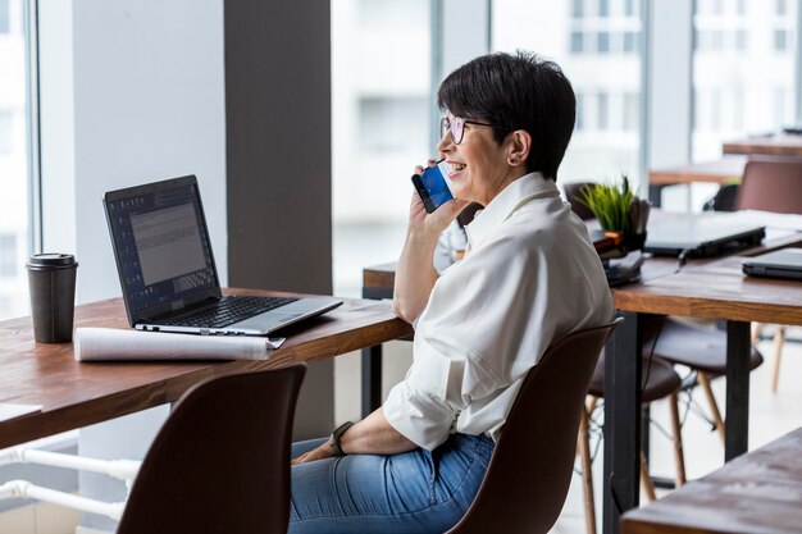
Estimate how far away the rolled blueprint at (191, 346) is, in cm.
300.3
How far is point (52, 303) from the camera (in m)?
3.236
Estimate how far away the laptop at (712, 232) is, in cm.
491.8
